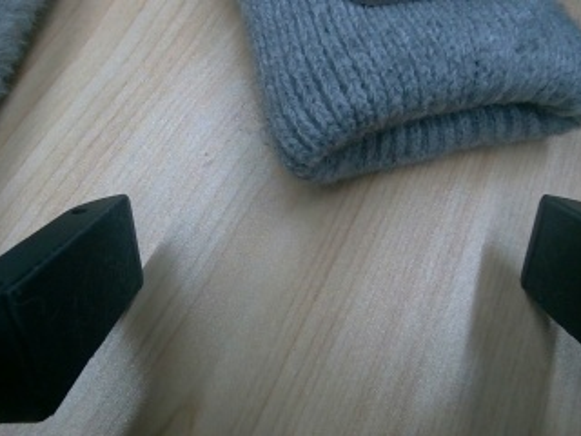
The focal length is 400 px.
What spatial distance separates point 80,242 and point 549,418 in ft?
0.331

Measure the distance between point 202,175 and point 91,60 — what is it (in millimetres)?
56

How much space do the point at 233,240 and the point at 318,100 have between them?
0.133 feet

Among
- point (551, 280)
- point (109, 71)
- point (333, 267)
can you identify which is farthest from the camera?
point (109, 71)

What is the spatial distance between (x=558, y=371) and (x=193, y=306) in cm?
8.6

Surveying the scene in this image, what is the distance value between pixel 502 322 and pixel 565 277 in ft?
0.075

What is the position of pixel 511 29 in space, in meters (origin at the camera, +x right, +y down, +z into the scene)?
(0.049, -0.042, 0.085)

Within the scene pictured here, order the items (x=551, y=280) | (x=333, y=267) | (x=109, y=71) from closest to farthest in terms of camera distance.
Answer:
(x=551, y=280) → (x=333, y=267) → (x=109, y=71)

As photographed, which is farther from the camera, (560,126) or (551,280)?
(560,126)

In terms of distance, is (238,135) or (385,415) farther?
(238,135)

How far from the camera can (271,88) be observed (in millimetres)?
89

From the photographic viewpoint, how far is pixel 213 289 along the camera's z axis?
0.316ft

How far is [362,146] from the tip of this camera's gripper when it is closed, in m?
0.025

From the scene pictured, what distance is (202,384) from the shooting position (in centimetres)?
8.8

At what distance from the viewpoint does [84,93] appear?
11.9 cm

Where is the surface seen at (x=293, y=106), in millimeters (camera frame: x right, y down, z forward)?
(1, -24, 84)

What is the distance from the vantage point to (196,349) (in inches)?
3.58

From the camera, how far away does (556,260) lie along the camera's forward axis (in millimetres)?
75

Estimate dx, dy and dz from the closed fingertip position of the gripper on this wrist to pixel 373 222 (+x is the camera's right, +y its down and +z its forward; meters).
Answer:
(0.007, -0.001, -0.010)

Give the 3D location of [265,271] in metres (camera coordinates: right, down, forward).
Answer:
(-0.006, 0.013, 0.097)

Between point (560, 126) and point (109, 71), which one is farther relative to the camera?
point (109, 71)

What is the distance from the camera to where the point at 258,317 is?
0.093 metres

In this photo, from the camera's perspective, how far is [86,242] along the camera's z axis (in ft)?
0.219

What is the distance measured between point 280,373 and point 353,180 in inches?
2.05

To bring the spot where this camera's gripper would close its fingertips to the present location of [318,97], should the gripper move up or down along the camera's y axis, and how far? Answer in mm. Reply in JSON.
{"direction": "up", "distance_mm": 28}

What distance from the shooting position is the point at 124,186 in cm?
10.7

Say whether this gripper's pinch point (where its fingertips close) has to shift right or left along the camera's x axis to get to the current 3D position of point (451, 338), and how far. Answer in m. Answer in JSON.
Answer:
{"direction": "right", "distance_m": 0.023}
